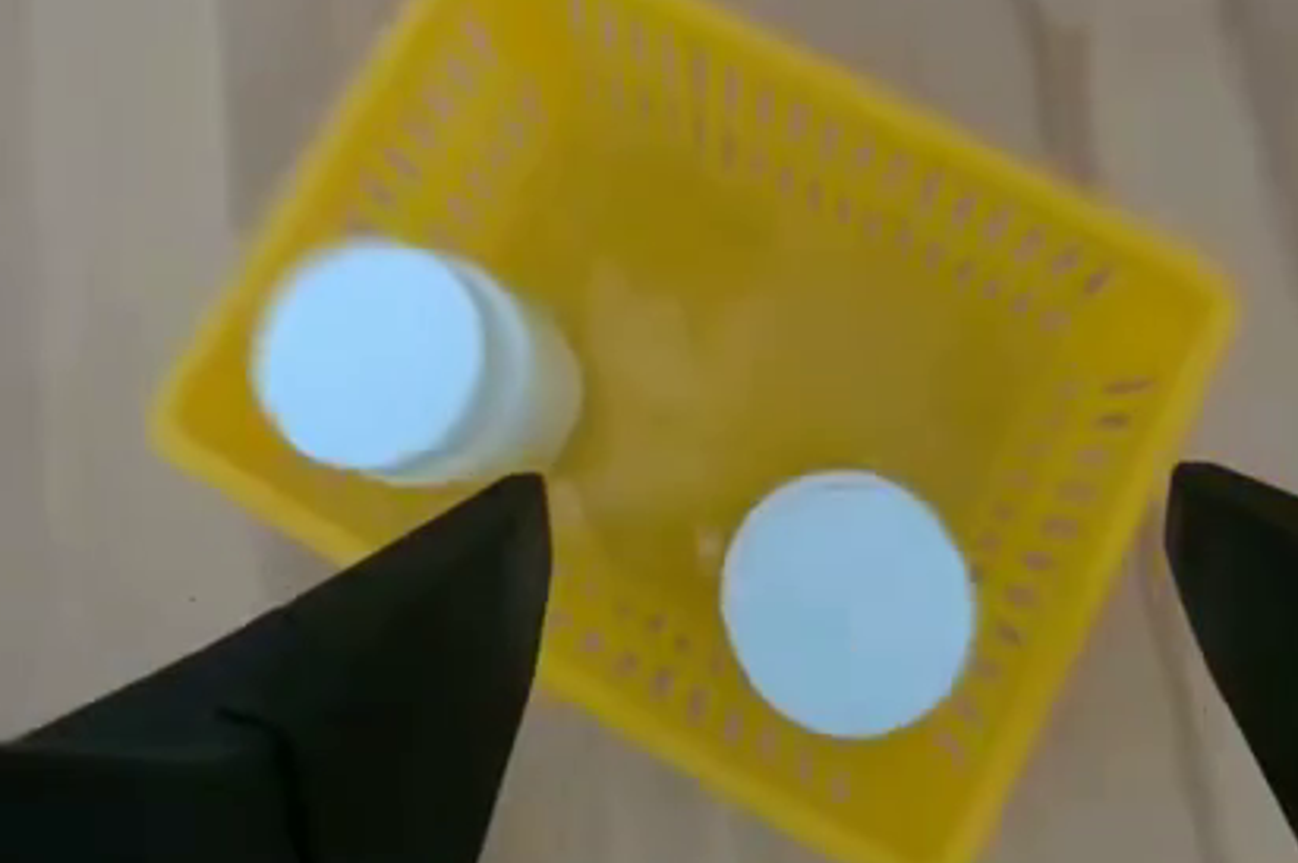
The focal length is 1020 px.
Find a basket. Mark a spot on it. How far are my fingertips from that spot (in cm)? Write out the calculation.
Where the fingertips would meet: at (852, 502), depth ≈ 11.0 cm
Basket: at (1066, 262), depth ≈ 18.5 cm
Ahead = object depth - fingertip depth = 18.5 - 11.0 = 7.5 cm
Right of the fingertips ≈ 4.6 cm
Down from the fingertips ≈ -3.0 cm
Straight-line distance = sqrt(ahead^2 + right^2 + down^2) = sqrt(7.5^2 + 4.6^2 + (-3.0)^2) = 9.3 cm
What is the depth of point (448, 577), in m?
0.080
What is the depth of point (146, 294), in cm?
21.7
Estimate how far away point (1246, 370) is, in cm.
21.3
